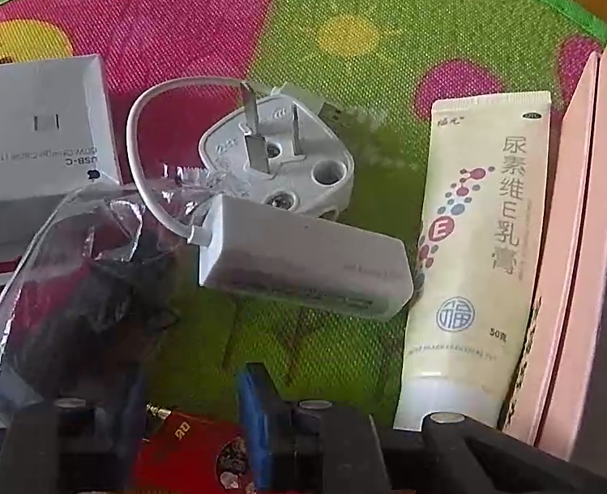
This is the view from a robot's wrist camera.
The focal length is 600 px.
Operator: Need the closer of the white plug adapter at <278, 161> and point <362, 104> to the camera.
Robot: The white plug adapter at <278, 161>.
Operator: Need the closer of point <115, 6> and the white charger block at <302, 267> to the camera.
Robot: The white charger block at <302, 267>.
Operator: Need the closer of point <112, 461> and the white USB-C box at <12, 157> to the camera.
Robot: Point <112, 461>.
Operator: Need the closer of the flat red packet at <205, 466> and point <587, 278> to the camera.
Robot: Point <587, 278>.
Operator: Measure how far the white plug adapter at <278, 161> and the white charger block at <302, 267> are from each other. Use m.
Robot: 0.042 m.
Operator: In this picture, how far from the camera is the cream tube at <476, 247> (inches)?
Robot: 6.8 in.
